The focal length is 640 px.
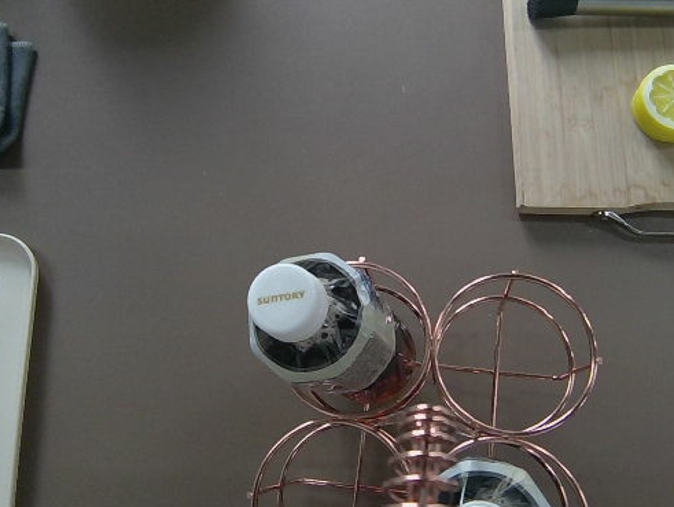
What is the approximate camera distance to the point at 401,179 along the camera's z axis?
20.29 inches

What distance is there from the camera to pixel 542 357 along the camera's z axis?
47.1 centimetres

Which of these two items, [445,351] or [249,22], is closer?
[445,351]

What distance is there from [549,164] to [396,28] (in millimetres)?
179

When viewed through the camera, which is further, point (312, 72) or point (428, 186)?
point (312, 72)

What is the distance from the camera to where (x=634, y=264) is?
0.491 metres

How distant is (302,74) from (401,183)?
0.128 meters

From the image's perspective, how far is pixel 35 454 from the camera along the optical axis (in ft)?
1.503

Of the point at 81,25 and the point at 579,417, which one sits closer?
the point at 579,417

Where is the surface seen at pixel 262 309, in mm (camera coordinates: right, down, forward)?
(-32, 24, 275)

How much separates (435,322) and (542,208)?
0.123m

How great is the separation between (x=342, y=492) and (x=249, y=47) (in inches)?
14.56

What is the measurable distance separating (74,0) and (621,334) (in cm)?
53.5

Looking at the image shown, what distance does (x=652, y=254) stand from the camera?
49.3cm

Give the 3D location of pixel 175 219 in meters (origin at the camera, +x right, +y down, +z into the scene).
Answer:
(-0.128, -0.027, 0.509)

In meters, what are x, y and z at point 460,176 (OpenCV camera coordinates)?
(0.100, -0.062, 0.515)

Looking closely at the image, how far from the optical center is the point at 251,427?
461 millimetres

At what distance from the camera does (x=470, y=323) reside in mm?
480

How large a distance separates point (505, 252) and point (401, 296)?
0.091 m

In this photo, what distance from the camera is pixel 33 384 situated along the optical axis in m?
0.473

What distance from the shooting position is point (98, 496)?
44.9 cm
